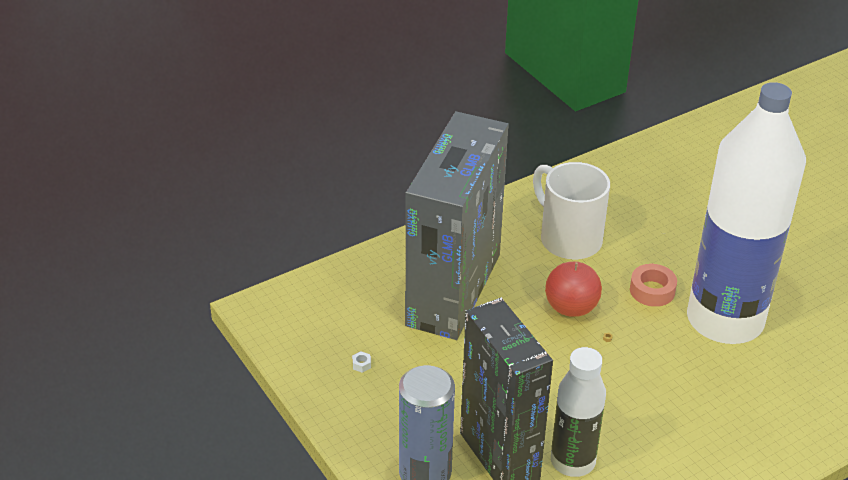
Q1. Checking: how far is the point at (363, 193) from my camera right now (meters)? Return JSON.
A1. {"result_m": 2.8}

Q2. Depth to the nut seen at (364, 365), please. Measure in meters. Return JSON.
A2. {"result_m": 1.5}

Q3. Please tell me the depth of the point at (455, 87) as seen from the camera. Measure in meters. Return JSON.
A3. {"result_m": 3.0}

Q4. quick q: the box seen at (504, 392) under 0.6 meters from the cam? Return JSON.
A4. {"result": false}

